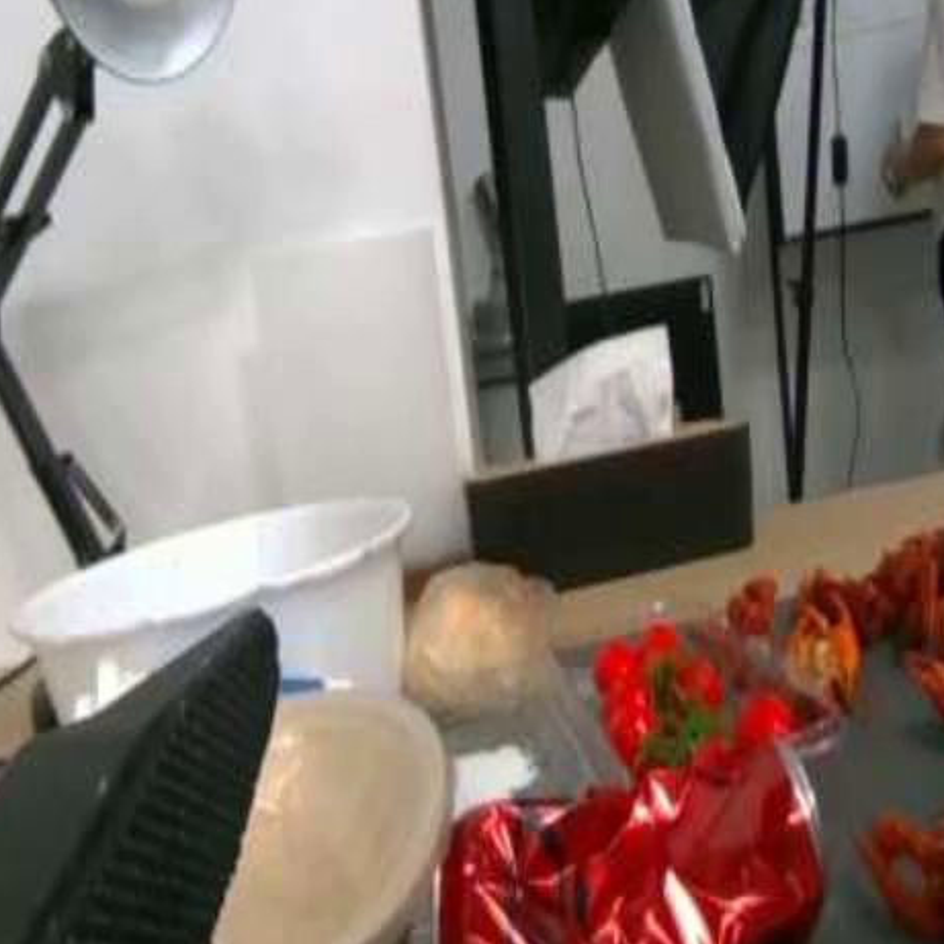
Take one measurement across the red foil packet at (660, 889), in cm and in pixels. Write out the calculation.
True span ≈ 12.5 cm
Edge pixels: (436, 931), (822, 860)
Span in the image = √((822 - 436)² + (931 - 860)²) = 392 px
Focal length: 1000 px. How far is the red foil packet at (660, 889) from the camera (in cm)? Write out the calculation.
Distance = focal length × true span / span in the image = 1000 × 12.5 / 392 = 31.9 cm
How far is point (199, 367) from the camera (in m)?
0.83
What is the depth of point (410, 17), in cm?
81.3
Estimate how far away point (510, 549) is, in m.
0.77
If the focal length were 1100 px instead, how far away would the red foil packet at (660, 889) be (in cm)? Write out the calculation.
Distance = focal length × true span / span in the image = 1100 × 12.5 / 392 = 35.1 cm
